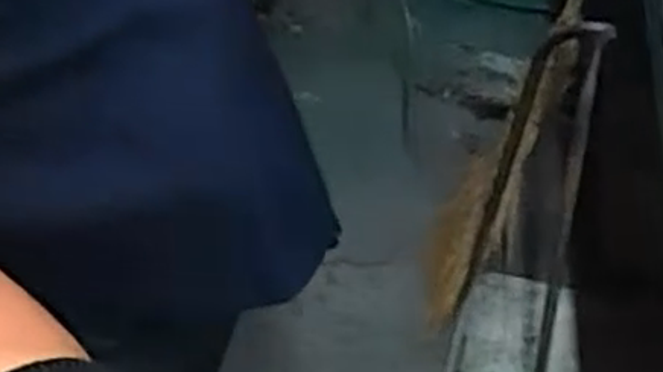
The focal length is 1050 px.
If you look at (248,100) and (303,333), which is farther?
(303,333)

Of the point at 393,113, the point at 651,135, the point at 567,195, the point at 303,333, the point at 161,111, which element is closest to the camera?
the point at 161,111

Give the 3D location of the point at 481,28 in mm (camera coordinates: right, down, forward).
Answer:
(264, -278, 1849)

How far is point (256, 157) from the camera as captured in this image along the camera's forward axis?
0.956 meters

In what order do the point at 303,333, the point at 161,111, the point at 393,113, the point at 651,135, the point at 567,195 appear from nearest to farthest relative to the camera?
the point at 161,111, the point at 567,195, the point at 651,135, the point at 303,333, the point at 393,113

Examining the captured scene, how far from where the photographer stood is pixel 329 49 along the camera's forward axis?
197.8 cm

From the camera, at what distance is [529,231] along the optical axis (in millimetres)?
1486

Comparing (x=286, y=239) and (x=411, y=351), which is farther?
(x=411, y=351)

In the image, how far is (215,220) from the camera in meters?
0.944

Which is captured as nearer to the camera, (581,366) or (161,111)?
(161,111)

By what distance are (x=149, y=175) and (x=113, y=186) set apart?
3.1cm

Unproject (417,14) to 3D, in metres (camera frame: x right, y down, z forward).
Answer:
(0.154, -0.304, 1.883)

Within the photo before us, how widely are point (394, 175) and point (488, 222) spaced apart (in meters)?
0.358

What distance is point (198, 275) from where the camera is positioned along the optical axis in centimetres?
94.7

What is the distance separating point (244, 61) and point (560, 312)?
71.4cm

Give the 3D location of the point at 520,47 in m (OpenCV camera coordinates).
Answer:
(0.331, -0.242, 1.829)

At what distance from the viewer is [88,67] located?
87.1 cm

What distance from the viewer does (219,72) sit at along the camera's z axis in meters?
0.906

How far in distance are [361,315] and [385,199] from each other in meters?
0.231

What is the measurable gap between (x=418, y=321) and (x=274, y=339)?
0.668 ft

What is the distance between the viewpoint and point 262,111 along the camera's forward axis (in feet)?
3.113

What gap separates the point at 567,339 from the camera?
4.672 ft

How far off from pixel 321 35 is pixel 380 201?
0.448 metres
